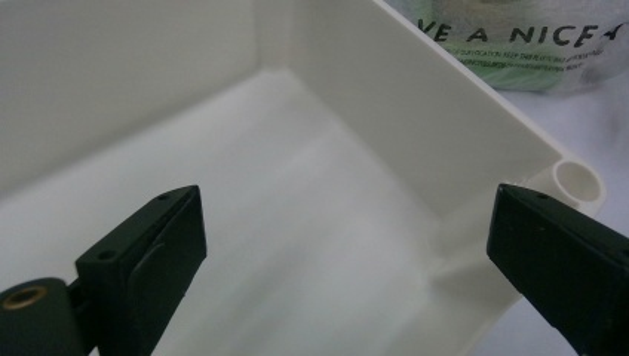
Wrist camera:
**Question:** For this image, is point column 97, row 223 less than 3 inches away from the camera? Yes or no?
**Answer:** no

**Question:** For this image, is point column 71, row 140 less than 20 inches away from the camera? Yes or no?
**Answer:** yes

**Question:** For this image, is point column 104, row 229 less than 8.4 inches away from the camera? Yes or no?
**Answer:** yes

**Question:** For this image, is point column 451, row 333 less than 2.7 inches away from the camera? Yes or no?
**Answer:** no

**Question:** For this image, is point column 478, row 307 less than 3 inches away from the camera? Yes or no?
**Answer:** no

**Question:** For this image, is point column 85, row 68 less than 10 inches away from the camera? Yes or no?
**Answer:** yes

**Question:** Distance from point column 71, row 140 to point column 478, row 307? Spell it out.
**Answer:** nine inches

